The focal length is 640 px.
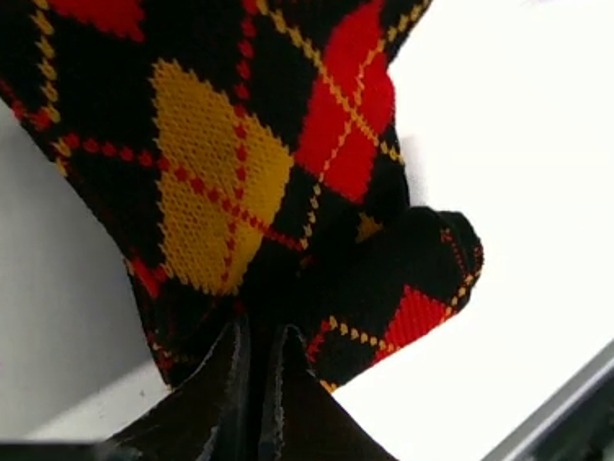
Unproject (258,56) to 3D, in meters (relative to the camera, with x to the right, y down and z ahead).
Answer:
(-0.008, -0.029, 0.109)

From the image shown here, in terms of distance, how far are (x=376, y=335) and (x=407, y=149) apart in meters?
0.05

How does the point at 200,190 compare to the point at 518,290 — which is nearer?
the point at 200,190

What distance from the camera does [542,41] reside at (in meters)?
0.19

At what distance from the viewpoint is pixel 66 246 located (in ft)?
0.41

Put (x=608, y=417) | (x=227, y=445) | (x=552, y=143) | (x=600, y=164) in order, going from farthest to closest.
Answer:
(x=608, y=417)
(x=600, y=164)
(x=552, y=143)
(x=227, y=445)

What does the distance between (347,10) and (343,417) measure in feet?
0.23

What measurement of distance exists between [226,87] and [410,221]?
0.06 meters

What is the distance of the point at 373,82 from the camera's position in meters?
0.14

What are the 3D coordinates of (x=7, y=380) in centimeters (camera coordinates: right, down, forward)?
(-6.1, 3.1, 12.7)

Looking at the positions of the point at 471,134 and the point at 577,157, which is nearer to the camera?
the point at 471,134

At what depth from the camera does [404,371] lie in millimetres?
219

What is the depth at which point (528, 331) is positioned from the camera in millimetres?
267

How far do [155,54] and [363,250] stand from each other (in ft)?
0.23

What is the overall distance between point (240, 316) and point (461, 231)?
0.187ft

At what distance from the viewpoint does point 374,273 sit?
0.490ft

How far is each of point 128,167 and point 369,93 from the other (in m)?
0.06

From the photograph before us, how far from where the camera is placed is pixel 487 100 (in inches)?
7.37

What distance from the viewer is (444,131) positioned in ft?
0.59

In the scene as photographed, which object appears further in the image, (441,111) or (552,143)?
(552,143)

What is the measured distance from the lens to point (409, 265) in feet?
0.49

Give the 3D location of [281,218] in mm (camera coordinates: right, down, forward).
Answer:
(-5, -2, 133)

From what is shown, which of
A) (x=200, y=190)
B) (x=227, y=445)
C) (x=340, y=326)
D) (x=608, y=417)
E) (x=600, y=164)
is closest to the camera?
(x=227, y=445)
